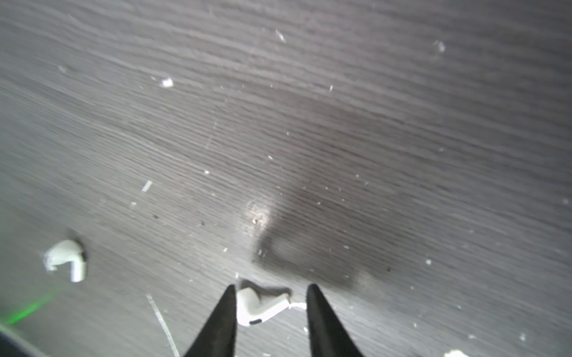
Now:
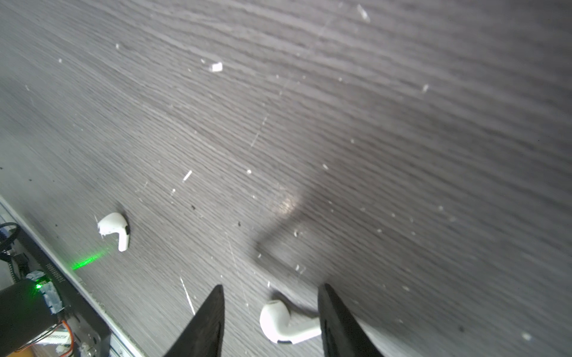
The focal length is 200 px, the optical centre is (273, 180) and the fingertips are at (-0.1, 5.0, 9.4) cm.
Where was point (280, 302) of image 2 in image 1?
[249, 289]
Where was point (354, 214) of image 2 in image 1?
[298, 193]
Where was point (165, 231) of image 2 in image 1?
[126, 248]
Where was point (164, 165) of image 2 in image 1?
[121, 180]
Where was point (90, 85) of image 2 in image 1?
[32, 110]
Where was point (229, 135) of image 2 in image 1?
[185, 142]
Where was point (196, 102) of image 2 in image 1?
[150, 115]
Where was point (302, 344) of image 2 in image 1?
[269, 322]
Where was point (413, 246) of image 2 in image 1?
[344, 210]
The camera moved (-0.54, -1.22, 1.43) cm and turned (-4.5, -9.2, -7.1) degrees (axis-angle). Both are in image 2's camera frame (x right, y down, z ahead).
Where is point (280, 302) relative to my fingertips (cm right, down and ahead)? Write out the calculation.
In image 1: (249, 289)
Lens distortion: small
Without the rotation = (249, 289) rotated by (4.5, 9.2, 7.1) degrees = (270, 267)
Disparity in y = 267 - 302 = -35 px
Pixels from centre = 267 - 180 = 87 px
Depth = (focal length · move down - pixels from centre · move ahead) / disparity = (200 · (-1.22) - 87 · 1.43) / (-35) = (-244 - 124.41) / (-35) = -368.41 / (-35) = 10.5 cm
Right of the camera ≈ 0.4 cm
Down from the camera ≈ 6.0 cm
Offset = (right, down, depth) - fingertips = (0.4, 6.0, 10.5) - (-0.1, 5.0, 9.4) = (0.5, 1.0, 1.1) cm
Between the fingers? maybe
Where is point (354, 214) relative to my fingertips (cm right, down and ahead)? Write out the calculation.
In image 1: (298, 193)
Lens distortion: small
Without the rotation = (298, 193) rotated by (4.5, 9.2, 7.1) degrees = (330, 183)
Disparity in y = 183 - 214 = -31 px
Pixels from centre = 183 - 180 = 3 px
Depth = (focal length · move down - pixels from centre · move ahead) / disparity = (200 · (-1.22) - 3 · 1.43) / (-31) = (-244 - 4.29) / (-31) = -248.29 / (-31) = 8.0 cm
Right of the camera = (x - centre x) · depth / focal length = (354 - 273) · 8.0 / 200 = 3.2 cm
Down from the camera = (y - centre y) · depth / focal length = (214 - 180) · 8.0 / 200 = 1.4 cm
Offset = (right, down, depth) - fingertips = (3.2, 1.4, 8.0) - (-0.1, 5.0, 9.4) = (3.3, -3.6, -1.4) cm
Between the fingers? no
